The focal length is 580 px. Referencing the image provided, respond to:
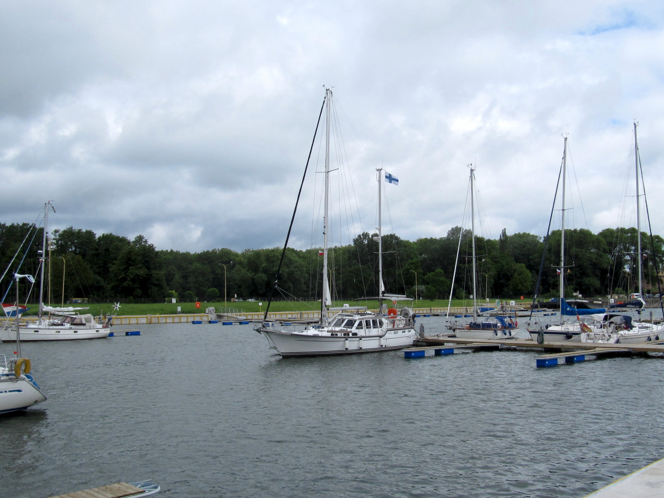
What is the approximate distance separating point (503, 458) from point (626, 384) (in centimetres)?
1409

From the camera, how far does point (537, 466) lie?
14902mm

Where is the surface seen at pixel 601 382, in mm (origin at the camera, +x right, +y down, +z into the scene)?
(13022, 6472, 27304)

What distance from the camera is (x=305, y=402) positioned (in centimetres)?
2425

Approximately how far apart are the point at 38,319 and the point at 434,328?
43038mm

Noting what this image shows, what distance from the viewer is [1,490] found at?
14451mm

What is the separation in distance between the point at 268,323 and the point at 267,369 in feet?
26.2

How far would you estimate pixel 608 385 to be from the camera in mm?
26388

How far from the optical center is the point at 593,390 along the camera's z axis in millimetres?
25417

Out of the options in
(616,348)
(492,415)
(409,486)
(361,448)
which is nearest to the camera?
(409,486)

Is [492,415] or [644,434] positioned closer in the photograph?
[644,434]

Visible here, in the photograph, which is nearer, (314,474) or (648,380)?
(314,474)

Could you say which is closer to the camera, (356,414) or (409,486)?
(409,486)

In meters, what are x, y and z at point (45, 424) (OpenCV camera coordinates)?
(-9.95, 6.14, 21.06)

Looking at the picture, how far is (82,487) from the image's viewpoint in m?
14.5

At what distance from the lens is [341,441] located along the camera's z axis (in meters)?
18.0

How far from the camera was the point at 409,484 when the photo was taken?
45.6 feet

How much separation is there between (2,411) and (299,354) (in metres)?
19.2

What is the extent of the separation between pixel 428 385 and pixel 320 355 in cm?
1157

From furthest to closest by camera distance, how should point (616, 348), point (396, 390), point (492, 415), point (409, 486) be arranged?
point (616, 348), point (396, 390), point (492, 415), point (409, 486)

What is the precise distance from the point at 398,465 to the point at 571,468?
4.46 meters

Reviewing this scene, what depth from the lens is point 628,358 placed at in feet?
116

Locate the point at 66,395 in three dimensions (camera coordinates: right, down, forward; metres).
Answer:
(-11.90, 6.58, 27.07)
